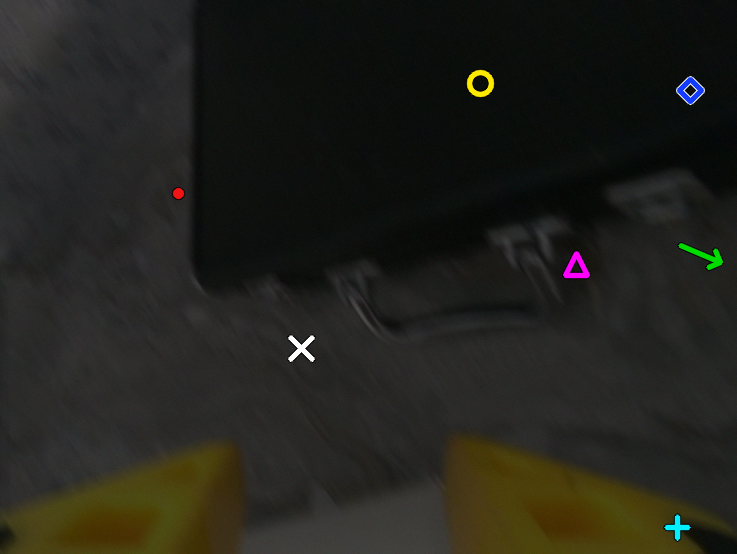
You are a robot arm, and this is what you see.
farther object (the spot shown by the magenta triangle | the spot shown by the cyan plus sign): spot shown by the magenta triangle
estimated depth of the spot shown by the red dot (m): 0.469
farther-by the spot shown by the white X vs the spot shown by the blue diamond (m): 0.187
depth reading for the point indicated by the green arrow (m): 0.210
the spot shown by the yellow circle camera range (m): 0.208
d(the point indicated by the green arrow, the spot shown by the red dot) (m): 0.396
